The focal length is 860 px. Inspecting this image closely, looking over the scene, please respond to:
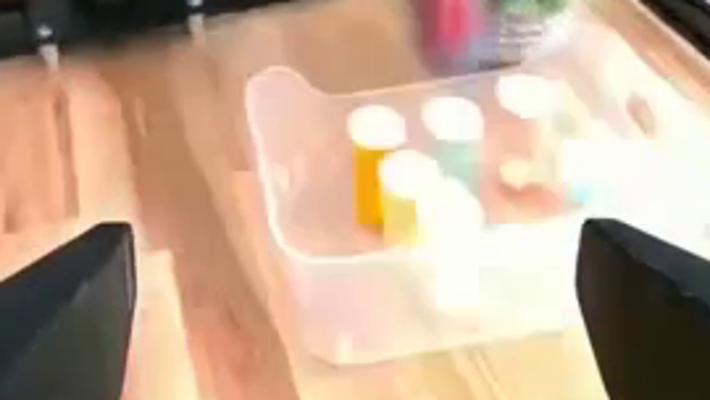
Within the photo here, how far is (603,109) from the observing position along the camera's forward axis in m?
0.522

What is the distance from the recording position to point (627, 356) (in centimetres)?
9.7

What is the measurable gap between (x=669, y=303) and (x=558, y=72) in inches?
18.50

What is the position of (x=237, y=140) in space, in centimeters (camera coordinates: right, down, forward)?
(-7.1, -3.6, 51.2)

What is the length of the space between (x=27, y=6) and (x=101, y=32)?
0.188 ft

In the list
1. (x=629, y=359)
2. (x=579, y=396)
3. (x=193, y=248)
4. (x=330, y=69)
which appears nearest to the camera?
(x=629, y=359)

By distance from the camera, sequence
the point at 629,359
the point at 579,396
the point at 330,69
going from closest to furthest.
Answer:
the point at 629,359 < the point at 579,396 < the point at 330,69

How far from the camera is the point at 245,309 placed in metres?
0.421

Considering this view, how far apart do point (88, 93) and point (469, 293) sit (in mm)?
304

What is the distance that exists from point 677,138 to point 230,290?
0.271 m

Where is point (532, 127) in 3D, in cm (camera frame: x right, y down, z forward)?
(8.9, -3.8, 43.9)

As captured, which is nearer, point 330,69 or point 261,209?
point 261,209

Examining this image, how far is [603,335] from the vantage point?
0.336 feet

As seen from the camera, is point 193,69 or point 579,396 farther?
point 193,69

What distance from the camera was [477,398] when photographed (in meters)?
0.386

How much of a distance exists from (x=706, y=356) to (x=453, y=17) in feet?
0.595

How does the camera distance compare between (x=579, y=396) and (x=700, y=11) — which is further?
(x=700, y=11)

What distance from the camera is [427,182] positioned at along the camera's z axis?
1.279 ft

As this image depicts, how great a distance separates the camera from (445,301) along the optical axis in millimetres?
375

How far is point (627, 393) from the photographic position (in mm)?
98

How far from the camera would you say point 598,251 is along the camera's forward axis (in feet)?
0.339

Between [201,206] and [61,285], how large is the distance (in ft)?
1.286

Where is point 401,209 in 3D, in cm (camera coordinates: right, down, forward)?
(2.0, 0.3, 39.7)
